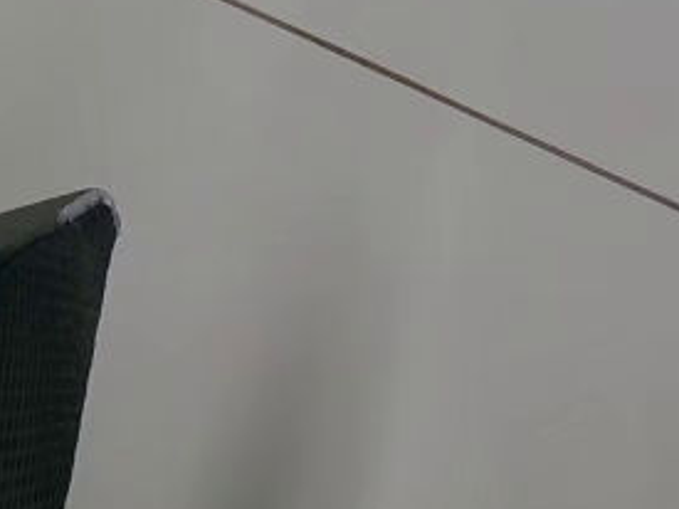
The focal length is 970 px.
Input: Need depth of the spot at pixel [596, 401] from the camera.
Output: roughly 9 in
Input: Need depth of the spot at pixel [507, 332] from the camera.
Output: roughly 9 in
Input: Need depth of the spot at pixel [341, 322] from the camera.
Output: roughly 9 in
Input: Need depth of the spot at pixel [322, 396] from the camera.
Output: roughly 8 in
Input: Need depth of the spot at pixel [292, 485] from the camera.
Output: roughly 8 in
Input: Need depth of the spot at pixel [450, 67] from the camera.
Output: roughly 11 in
